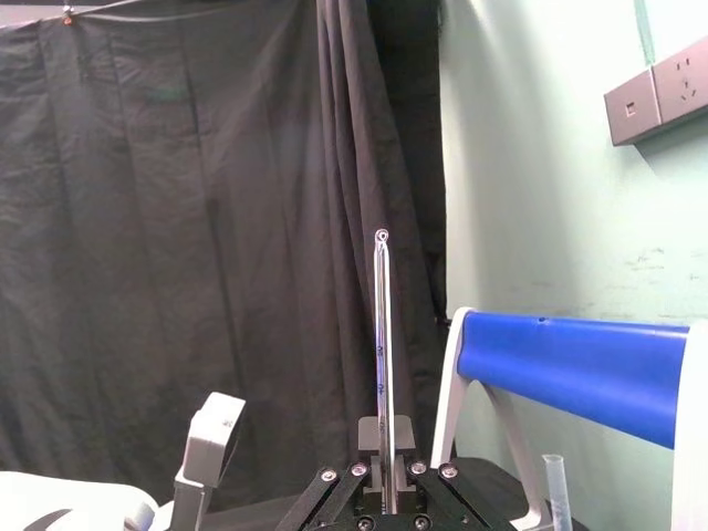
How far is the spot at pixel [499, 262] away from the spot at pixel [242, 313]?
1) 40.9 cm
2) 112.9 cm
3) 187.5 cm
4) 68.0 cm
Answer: 4)
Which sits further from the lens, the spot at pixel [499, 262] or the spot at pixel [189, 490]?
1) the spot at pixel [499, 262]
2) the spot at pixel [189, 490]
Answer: 1)
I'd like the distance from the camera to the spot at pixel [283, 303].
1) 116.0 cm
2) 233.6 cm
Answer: 1)
